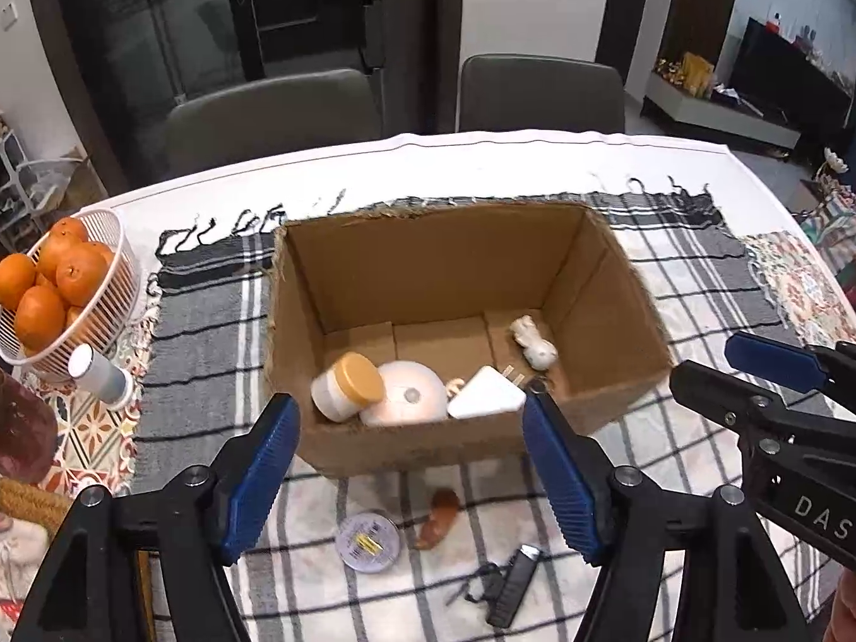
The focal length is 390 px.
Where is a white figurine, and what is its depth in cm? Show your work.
Position in the image: (540, 353)
Edges: (514, 320), (551, 366)
Apparent size = sqrt((551 - 514)^2 + (366 - 320)^2) = 59 px
Real size: about 5.3 cm
Distance = focal length * real size / apparent size = 390 * 5.3 / 59 = 35.0 cm
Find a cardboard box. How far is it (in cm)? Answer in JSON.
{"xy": [431, 285], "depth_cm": 33.2}
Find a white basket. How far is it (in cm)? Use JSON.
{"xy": [105, 316], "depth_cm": 34.4}
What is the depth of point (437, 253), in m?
0.298
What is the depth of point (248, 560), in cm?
24.9
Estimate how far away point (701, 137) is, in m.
2.018
